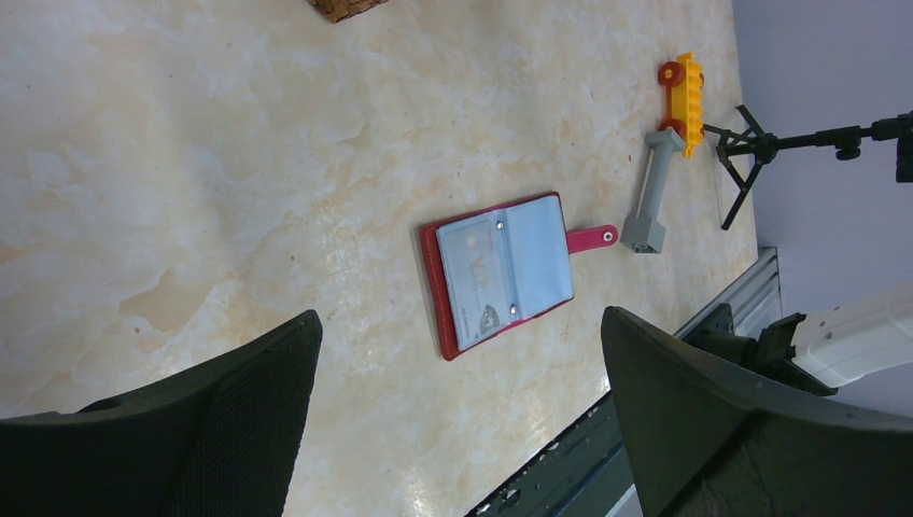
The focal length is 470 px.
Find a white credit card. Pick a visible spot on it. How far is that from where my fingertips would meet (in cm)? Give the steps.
Where the fingertips would meet: at (464, 319), depth ≈ 14.9 cm
White credit card: at (471, 245), depth ≈ 35.9 cm
Forward = object depth - fingertip depth = 35.9 - 14.9 = 21.0 cm
Right of the fingertips ≈ 0.5 cm
Down from the fingertips ≈ -3.0 cm
Straight-line distance = √(forward² + right² + down²) = √(21.0² + 0.5² + (-3.0)²) = 21.2 cm
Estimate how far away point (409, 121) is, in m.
0.332
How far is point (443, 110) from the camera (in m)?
0.350
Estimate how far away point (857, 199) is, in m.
0.683
